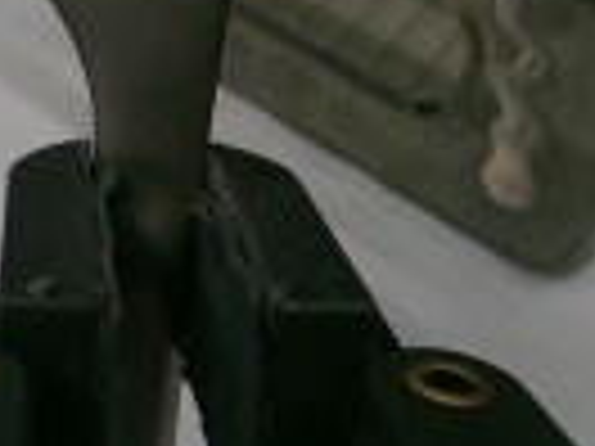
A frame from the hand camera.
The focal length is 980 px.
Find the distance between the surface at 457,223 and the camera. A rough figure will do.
22 cm

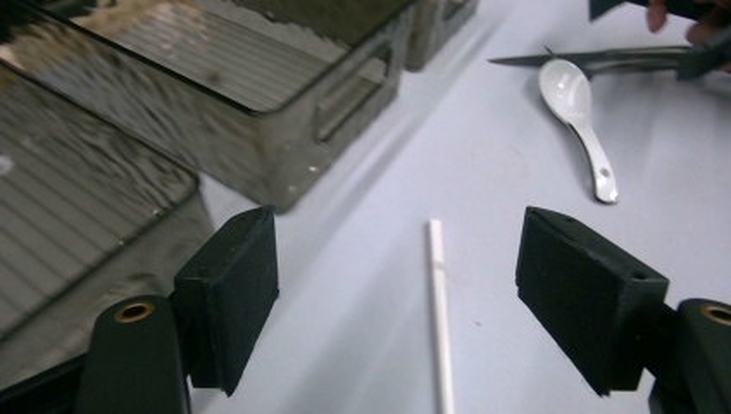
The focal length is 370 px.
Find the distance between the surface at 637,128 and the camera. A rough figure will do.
29 cm

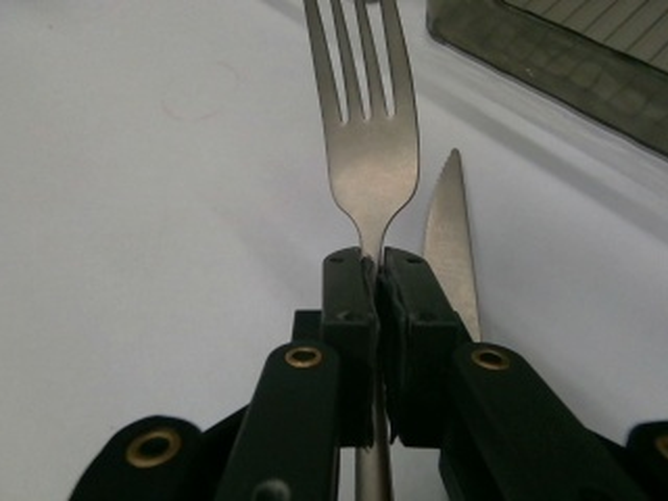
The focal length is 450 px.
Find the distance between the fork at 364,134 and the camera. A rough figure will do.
12 cm

